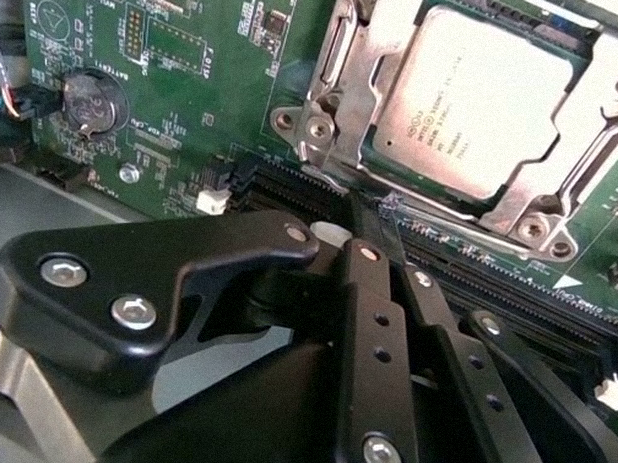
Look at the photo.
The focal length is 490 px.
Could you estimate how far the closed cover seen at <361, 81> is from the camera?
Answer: around 13.3 centimeters
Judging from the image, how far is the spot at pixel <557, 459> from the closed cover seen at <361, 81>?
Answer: around 10.1 centimeters
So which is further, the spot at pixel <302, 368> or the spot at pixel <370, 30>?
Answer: the spot at pixel <370, 30>
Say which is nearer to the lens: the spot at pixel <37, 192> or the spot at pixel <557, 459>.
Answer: the spot at pixel <557, 459>
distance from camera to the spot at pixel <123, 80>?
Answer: around 16.7 centimeters
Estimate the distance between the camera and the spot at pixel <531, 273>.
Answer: around 15.3 centimeters
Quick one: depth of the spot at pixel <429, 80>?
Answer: around 12.6 centimeters
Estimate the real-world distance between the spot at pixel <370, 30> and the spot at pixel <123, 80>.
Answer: around 8.9 centimeters
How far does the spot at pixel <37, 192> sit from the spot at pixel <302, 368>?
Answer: around 15.7 centimeters
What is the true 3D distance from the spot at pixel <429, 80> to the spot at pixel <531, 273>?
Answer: around 7.2 centimeters
